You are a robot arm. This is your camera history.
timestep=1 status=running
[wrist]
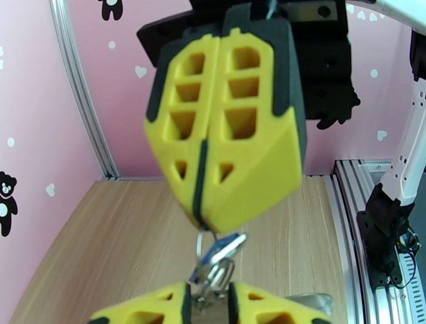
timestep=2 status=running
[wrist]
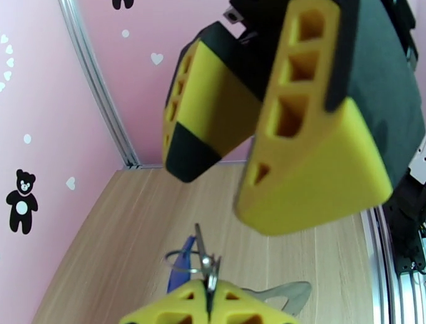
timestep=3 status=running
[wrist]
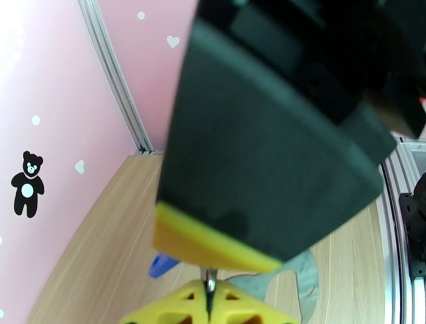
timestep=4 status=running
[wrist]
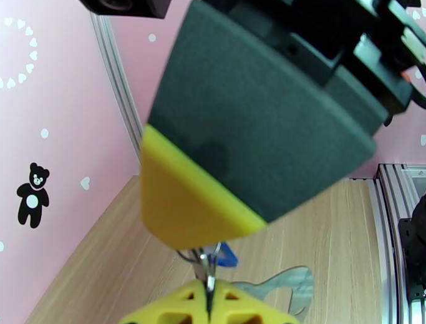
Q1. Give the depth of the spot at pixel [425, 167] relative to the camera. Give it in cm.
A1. 54.2 centimeters.

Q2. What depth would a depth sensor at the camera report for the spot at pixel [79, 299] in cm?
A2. 44.4 centimeters.

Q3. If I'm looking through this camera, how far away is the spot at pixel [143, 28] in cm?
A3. 62.1 centimeters.

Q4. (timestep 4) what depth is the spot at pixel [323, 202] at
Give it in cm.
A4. 54.6 centimeters.

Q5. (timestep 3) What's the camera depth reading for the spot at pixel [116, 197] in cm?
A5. 65.9 centimeters.

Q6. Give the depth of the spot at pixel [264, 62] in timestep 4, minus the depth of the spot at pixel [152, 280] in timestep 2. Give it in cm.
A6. -41.6 centimeters.

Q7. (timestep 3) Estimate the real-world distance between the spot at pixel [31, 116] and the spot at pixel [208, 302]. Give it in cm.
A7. 60.1 centimeters.

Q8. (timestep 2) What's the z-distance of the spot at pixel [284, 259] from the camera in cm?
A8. 44.2 centimeters.

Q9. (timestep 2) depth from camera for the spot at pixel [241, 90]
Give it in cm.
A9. 11.9 centimeters.

